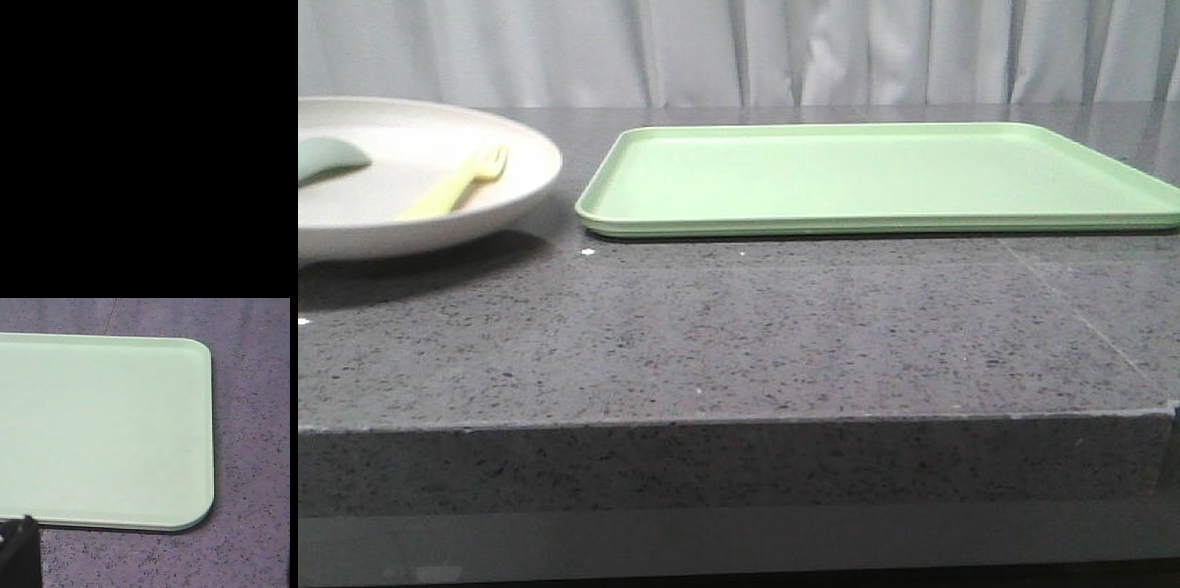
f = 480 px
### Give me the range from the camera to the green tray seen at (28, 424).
45.6 cm

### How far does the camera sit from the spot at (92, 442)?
43.9 cm

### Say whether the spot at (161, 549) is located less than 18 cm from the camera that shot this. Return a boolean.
false

